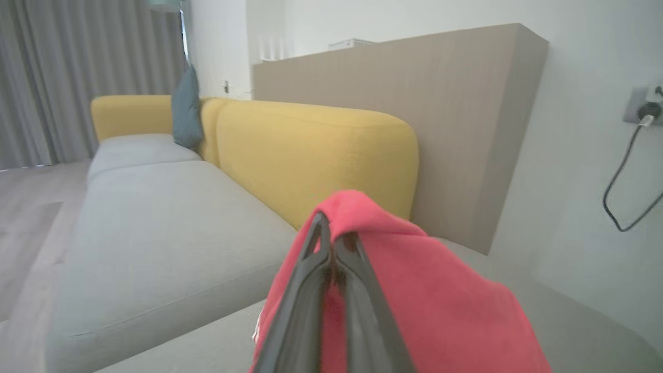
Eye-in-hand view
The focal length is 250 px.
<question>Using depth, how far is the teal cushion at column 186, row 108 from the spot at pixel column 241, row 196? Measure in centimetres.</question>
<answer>97.6 cm</answer>
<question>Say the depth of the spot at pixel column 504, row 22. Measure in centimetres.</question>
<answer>73.4 cm</answer>
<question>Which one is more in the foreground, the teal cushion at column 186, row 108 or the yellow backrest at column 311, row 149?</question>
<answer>the yellow backrest</answer>
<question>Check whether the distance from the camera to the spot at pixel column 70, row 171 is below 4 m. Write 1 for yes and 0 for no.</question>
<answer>1</answer>
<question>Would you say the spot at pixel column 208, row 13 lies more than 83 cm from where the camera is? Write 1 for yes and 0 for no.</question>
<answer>1</answer>
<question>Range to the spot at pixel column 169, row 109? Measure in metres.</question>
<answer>2.213 m</answer>
